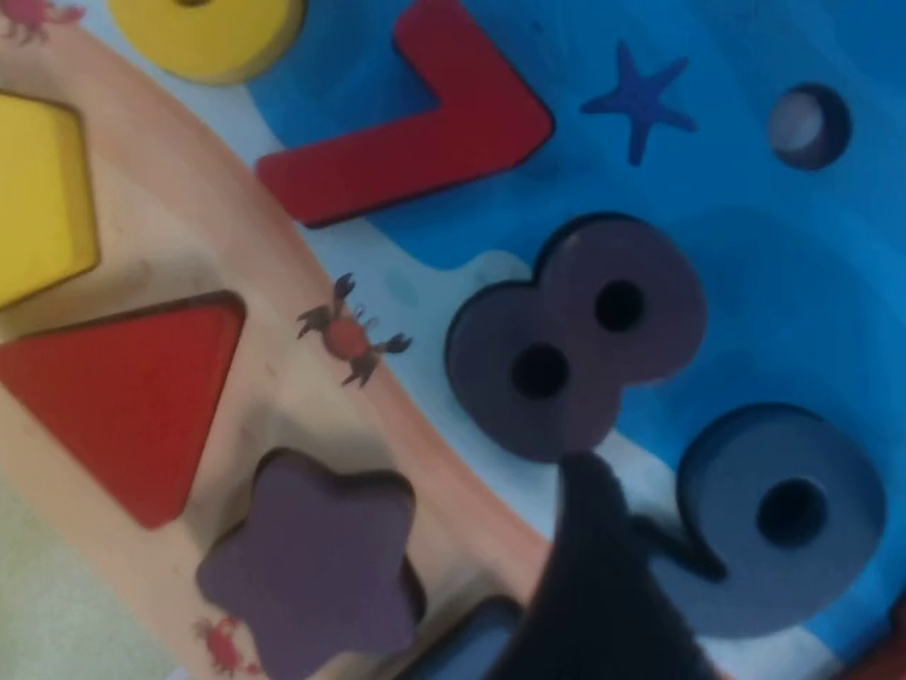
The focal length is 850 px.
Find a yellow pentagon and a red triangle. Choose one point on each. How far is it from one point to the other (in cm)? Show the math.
Yellow pentagon: pixel (41, 191), depth ≈ 13.4 cm
Red triangle: pixel (132, 395), depth ≈ 13.6 cm
Difference in the image plane ≈ 3.5 cm
Depth difference = 13.6 - 13.4 = 0.2 cm
Straight-line distance = √(difference in the image plane² + depth difference²) = √(3.5² + 0.2²) = 3.5 cm
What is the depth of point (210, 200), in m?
0.137
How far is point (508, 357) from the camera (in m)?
0.132
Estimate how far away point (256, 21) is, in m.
0.131
